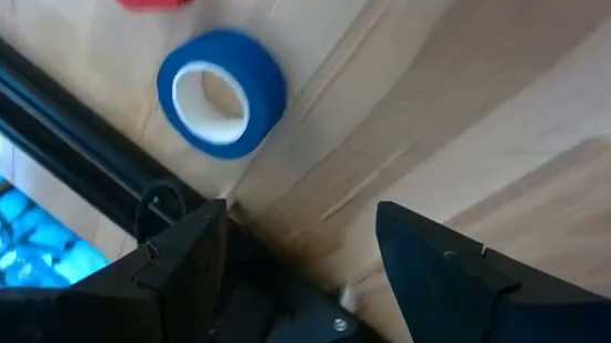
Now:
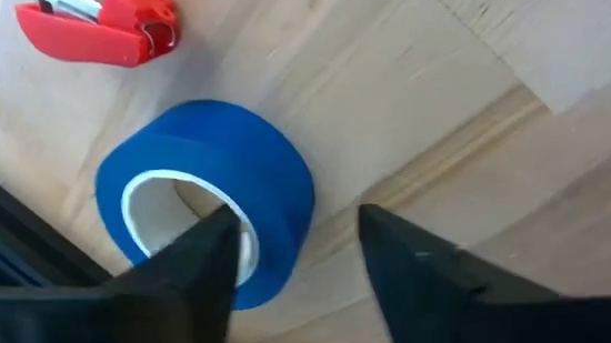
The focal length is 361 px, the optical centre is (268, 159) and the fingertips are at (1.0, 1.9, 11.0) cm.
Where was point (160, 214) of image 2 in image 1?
[193, 100]
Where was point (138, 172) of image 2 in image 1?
[181, 65]
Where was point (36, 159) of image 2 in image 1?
[119, 86]
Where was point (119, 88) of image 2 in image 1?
[166, 31]
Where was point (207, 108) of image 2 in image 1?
[215, 32]
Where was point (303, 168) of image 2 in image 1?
[275, 68]
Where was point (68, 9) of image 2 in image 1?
out of view
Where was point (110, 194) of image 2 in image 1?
[165, 84]
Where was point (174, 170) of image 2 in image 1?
[199, 63]
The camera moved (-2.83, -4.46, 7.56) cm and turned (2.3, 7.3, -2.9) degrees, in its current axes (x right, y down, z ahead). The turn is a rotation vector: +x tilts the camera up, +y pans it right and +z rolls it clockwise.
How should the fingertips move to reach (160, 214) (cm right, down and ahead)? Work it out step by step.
In image 1: (193, 100)
Lens distortion: small
Without the rotation = (193, 100) rotated by (-2.3, -7.3, 2.9) degrees = (147, 108)
Disparity in y = 108 - 214 = -106 px
Pixels from centre = 108 - 159 = -51 px
Depth = (focal length · move down - pixels from centre · move ahead) / disparity = (361 · (-4.46) - (-51) · 7.56) / (-106) = (-1610.06 - (-385.56)) / (-106) = -1224.5 / (-106) = 11.6 cm
Right of the camera = (x - centre x) · depth / focal length = (160 - 268) · 11.6 / 361 = -3.5 cm
Down from the camera = (y - centre y) · depth / focal length = (214 - 159) · 11.6 / 361 = 1.8 cm
Offset = (right, down, depth) - fingertips = (-3.5, 1.8, 11.6) - (1.0, 1.9, 11.0) = (-4.5, -0.1, 0.6) cm
Would closing now pinch that exact spot? maybe
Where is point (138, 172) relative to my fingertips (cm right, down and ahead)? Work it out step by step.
In image 1: (181, 65)
Lens distortion: small
Without the rotation = (181, 65) rotated by (-2.3, -7.3, 2.9) degrees = (136, 71)
Disparity in y = 71 - 172 = -101 px
Pixels from centre = 71 - 159 = -88 px
Depth = (focal length · move down - pixels from centre · move ahead) / disparity = (361 · (-4.46) - (-88) · 7.56) / (-101) = (-1610.06 - (-665.28)) / (-101) = -944.78 / (-101) = 9.4 cm
Right of the camera = (x - centre x) · depth / focal length = (138 - 268) · 9.4 / 361 = -3.4 cm
Down from the camera = (y - centre y) · depth / focal length = (172 - 159) · 9.4 / 361 = 0.3 cm
Offset = (right, down, depth) - fingertips = (-3.4, 0.3, 9.4) - (1.0, 1.9, 11.0) = (-4.4, -1.6, -1.6) cm
Would closing now pinch that exact spot? no
